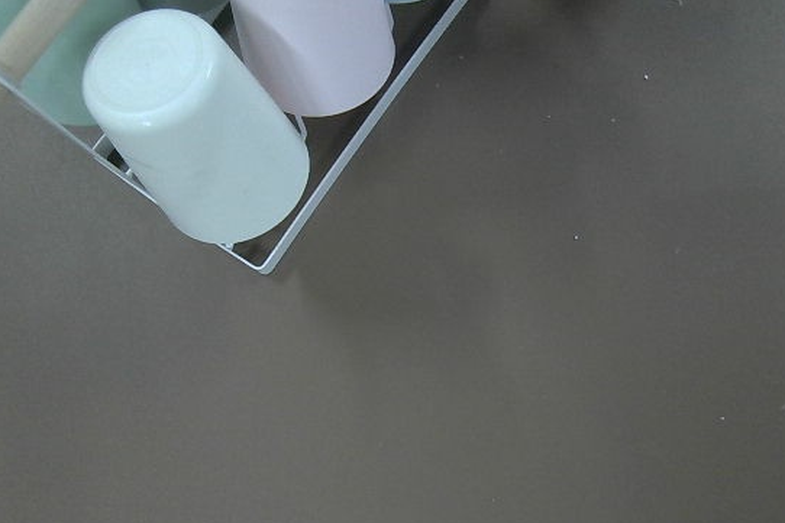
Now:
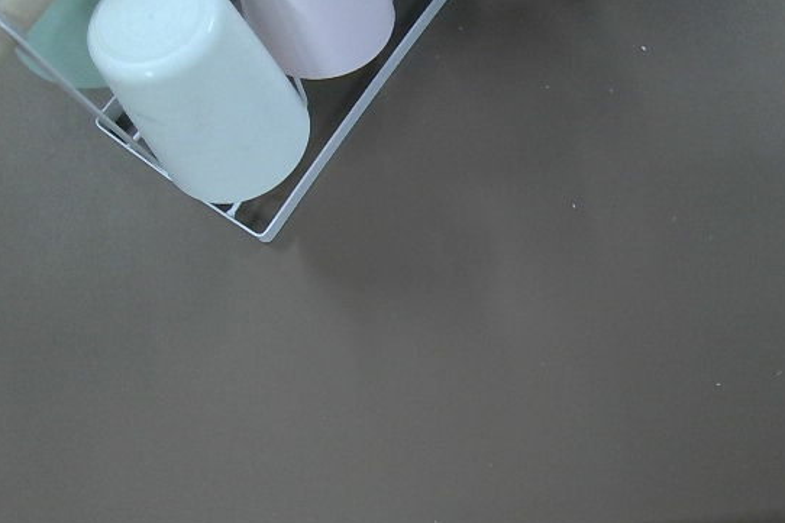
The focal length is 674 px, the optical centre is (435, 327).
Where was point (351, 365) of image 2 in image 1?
[351, 399]
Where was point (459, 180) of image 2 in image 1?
[460, 210]
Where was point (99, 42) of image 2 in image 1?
[94, 91]
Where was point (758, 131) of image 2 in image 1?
[761, 160]
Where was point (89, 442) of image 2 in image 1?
[86, 478]
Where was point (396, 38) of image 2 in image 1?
[396, 69]
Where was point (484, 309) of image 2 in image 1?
[485, 342]
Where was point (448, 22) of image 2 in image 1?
[448, 50]
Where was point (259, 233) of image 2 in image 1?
[258, 266]
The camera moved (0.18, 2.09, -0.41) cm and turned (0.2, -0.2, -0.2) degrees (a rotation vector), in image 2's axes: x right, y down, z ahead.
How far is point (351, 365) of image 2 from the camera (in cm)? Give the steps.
In image 1: (351, 399)
Lens distortion: small
With the camera's turn undone = (351, 399) rotated by (-0.2, 0.2, 0.2) degrees = (353, 401)
Shift in y = 401 − 365 = 36 px
Pixels from centre = 401 − 327 = 74 px
Depth = (focal length × move down − pixels from centre × move ahead) ÷ shift = (674 × 2.09 − 74 × (-0.41)) ÷ 36 = (1408.66 − (-30.34)) ÷ 36 = 1439 ÷ 36 = 40.0 cm
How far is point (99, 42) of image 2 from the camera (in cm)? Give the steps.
In image 1: (94, 91)
Lens distortion: small
With the camera's turn undone = (94, 91) rotated by (-0.2, 0.2, 0.2) degrees = (98, 93)
Shift in y = 93 − 42 = 51 px
Pixels from centre = 93 − 327 = -234 px
Depth = (focal length × move down − pixels from centre × move ahead) ÷ shift = (674 × 2.09 − (-234) × (-0.41)) ÷ 51 = (1408.66 − 95.94) ÷ 51 = 1312.72 ÷ 51 = 25.7 cm
